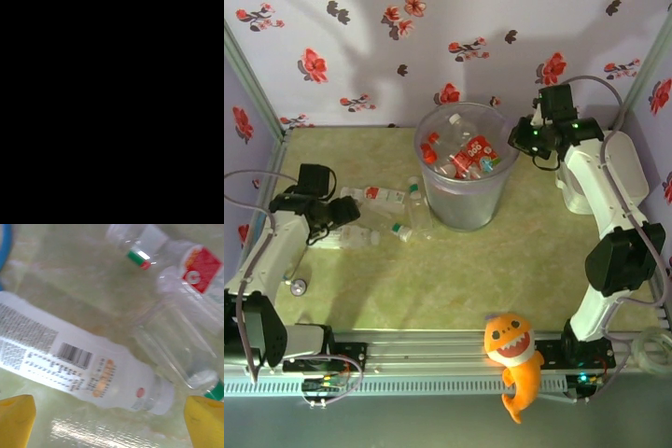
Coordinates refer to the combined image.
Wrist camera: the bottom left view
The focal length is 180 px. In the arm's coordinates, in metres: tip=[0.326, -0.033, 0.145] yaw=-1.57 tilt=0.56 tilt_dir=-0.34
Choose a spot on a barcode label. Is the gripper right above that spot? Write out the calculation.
Barcode label: pixel (65, 359)
Where the gripper would land: (94, 371)
Gap right in the image: about -0.025 m
Gap up in the image: about 0.011 m
Image right, in the arm's axes = (cos(yaw), sin(yaw)) = (cos(-1.57), sin(-1.57)) = (0.001, -1.000)
Image up, in the arm's axes = (-sin(yaw), cos(yaw)) = (1.000, 0.001)
Move = gap right * image right + gap up * image up = -0.025 * (0.001, -1.000) + 0.011 * (1.000, 0.001) = (0.011, 0.025) m
Goal = tip + move = (0.326, -0.033) + (0.011, 0.025) = (0.337, -0.008) m
Distance to move = sqrt(0.011^2 + 0.025^2) = 0.027 m
Lined up (within 0.02 m)? 0.027 >= 0.02, so no
